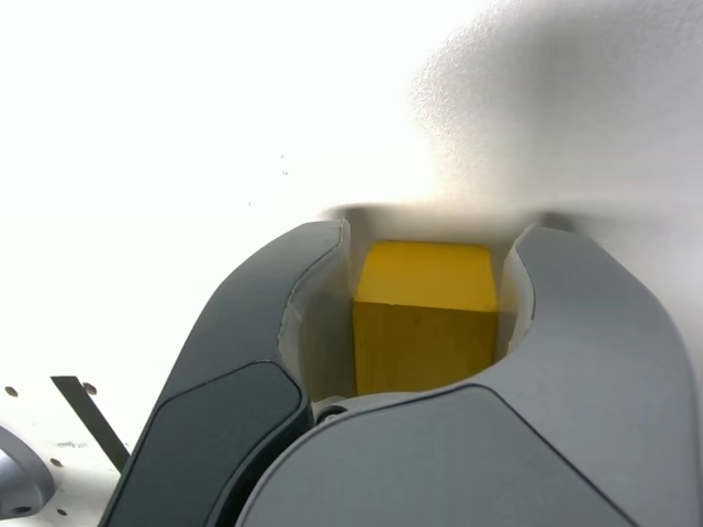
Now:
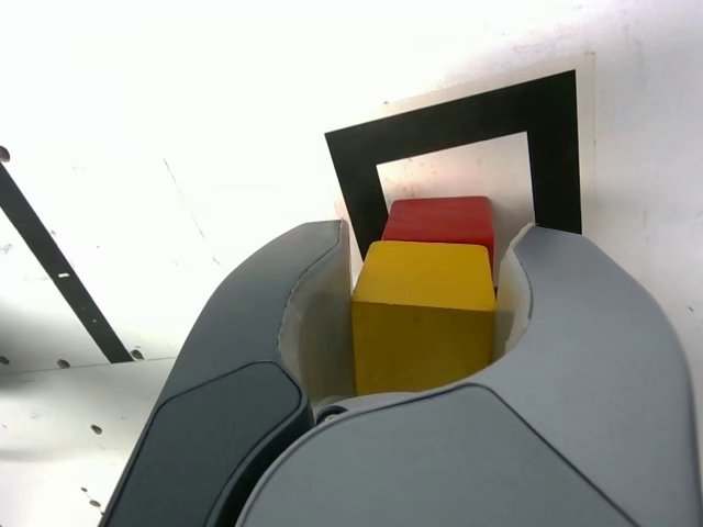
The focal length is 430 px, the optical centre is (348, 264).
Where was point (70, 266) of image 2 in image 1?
hidden
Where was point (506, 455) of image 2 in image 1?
on the gripper
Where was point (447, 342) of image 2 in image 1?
moved
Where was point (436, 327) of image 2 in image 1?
moved
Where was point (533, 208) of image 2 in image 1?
hidden
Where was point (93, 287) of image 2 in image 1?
hidden
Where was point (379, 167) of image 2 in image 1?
hidden
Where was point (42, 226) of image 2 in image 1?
[117, 438]
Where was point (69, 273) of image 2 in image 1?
hidden
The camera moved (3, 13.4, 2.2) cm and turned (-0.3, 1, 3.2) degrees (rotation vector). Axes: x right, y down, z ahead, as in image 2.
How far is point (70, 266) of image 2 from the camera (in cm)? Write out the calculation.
In image 1: hidden, so can't triangulate
Estimated depth ≈ 24.7 cm
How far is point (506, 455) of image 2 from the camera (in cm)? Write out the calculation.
In image 1: it moves with the camera, so can't triangulate
Estimated depth ≈ 5.3 cm
